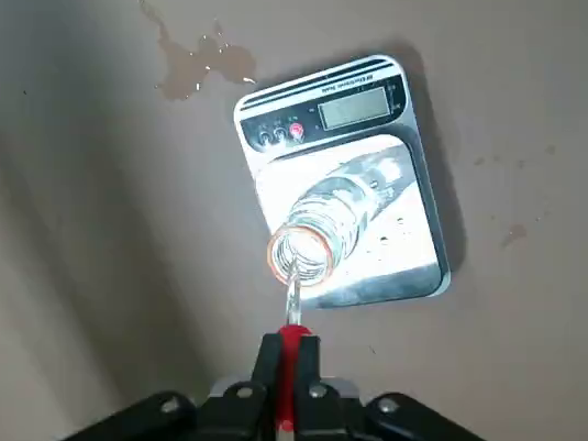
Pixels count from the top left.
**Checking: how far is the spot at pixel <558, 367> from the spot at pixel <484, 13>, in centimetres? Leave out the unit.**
30.6

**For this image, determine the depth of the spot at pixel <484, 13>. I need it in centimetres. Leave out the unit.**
28.9

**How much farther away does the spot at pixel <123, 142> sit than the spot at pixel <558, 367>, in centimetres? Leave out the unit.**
6.8

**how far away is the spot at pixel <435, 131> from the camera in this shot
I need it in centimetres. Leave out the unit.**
33.0

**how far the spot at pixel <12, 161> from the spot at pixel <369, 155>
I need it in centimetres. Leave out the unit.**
41.7

